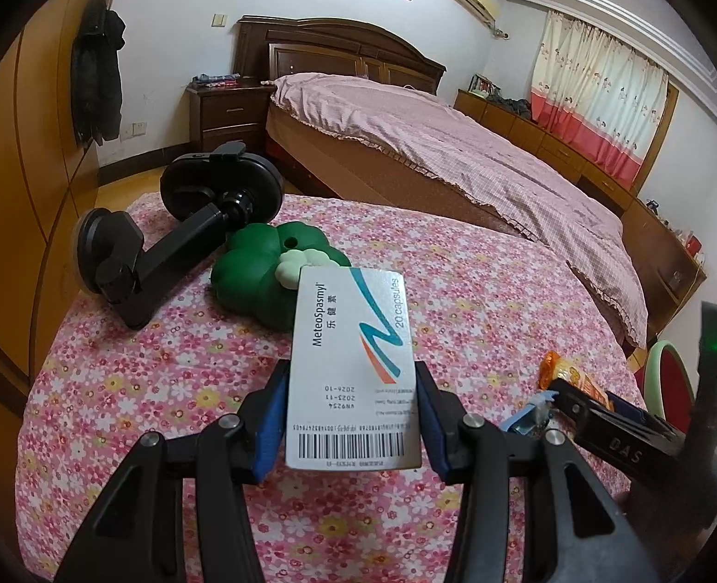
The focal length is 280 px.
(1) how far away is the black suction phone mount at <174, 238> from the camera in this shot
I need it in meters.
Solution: 0.147 m
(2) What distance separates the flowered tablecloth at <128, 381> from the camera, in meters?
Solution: 0.114 m
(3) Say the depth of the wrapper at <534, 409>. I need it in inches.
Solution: 5.8 in
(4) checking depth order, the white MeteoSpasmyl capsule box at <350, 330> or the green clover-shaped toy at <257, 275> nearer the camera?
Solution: the white MeteoSpasmyl capsule box
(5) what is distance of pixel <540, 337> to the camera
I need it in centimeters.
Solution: 21.6 cm
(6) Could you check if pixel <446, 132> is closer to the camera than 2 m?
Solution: yes
